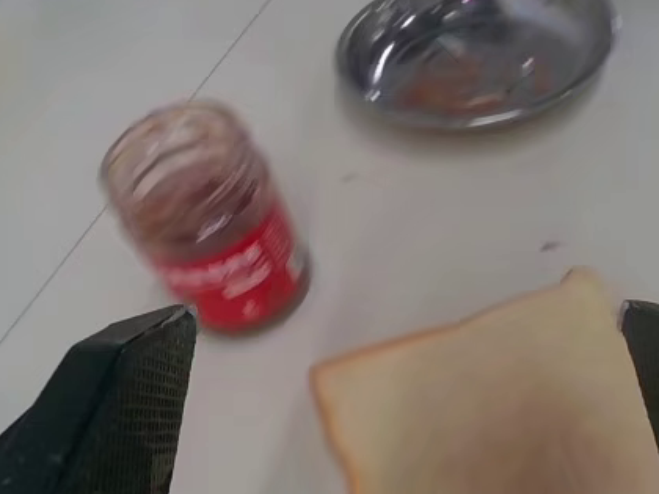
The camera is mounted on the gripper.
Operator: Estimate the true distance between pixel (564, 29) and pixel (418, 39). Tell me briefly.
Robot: Straight line: 7.6 cm.
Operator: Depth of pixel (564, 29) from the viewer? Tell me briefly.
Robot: About 31.4 cm from the camera.
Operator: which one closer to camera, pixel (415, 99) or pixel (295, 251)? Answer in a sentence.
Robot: It looks like pixel (295, 251) is nearer.
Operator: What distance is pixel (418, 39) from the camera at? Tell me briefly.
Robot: About 34.1 cm from the camera.
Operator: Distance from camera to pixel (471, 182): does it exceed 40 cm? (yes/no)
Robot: No
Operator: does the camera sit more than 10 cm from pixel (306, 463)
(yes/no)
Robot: Yes
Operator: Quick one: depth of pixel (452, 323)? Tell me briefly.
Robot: Depth: 23.0 cm.
